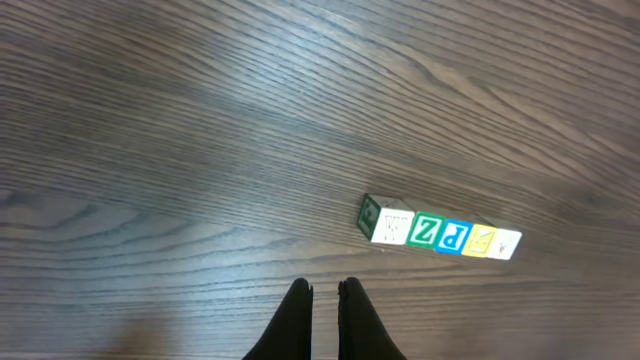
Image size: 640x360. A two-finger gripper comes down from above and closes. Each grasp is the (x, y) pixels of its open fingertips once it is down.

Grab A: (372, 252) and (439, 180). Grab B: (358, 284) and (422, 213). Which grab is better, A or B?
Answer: A

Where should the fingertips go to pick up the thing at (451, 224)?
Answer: [[415, 256], [449, 187]]

